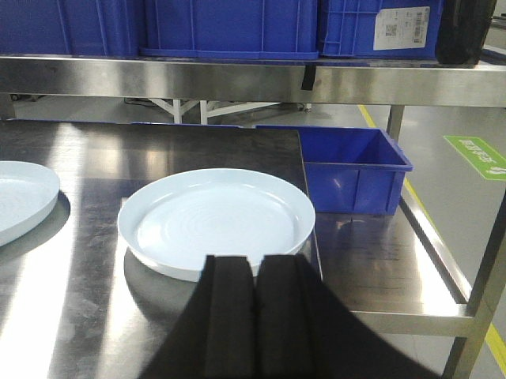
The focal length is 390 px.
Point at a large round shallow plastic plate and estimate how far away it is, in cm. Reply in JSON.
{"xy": [188, 216], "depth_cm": 39.6}
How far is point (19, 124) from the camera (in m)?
0.652
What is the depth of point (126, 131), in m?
0.626
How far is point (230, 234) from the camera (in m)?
0.371
